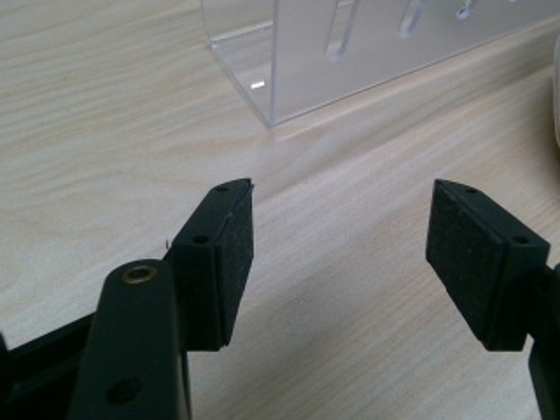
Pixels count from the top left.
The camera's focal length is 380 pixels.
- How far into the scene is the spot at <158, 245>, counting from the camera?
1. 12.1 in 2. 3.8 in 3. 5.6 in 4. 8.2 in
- 3
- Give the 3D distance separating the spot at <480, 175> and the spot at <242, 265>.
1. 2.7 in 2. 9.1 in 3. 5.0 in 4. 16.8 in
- 3
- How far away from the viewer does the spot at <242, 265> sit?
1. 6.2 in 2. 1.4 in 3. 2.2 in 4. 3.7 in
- 4
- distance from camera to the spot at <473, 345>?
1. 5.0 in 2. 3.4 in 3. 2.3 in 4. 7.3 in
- 1
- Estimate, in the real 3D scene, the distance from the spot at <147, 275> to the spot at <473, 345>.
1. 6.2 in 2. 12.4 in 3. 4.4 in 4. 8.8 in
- 3
